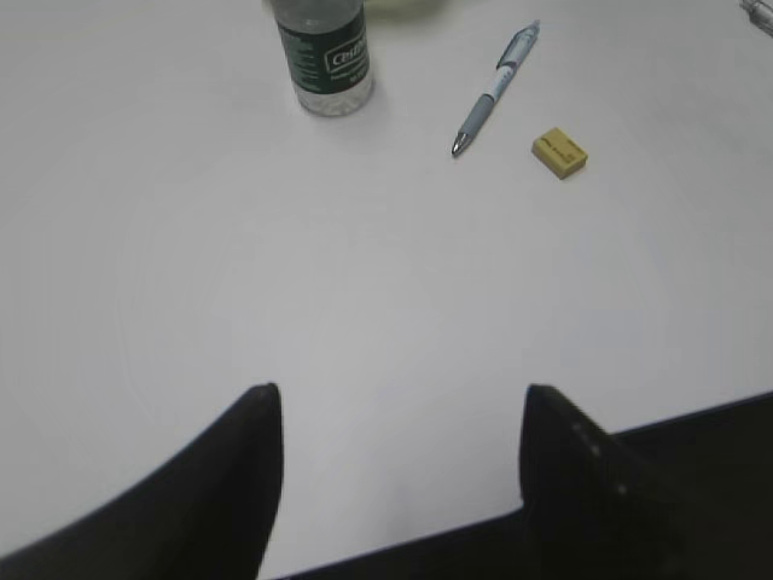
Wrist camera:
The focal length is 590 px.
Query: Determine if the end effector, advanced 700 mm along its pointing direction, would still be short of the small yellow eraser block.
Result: No.
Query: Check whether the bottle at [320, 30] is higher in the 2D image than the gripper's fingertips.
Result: Yes.
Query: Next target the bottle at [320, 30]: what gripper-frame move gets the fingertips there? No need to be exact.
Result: Left 46 mm; up 80 mm; forward 300 mm.
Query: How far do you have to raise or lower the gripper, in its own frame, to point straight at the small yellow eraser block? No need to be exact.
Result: Up 7 mm.
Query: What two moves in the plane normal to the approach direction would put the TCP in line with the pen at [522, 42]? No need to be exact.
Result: Right 98 mm; up 72 mm.
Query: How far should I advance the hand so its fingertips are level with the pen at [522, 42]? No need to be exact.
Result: 387 mm.
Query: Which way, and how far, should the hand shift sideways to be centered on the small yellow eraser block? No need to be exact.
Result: Right 108 mm.
